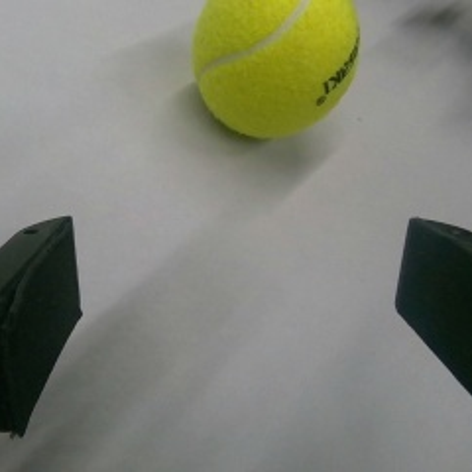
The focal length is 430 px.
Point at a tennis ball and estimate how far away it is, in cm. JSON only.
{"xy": [274, 46], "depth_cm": 14.5}
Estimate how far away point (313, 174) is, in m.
0.196
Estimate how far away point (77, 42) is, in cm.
19.4
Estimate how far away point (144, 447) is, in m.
0.121
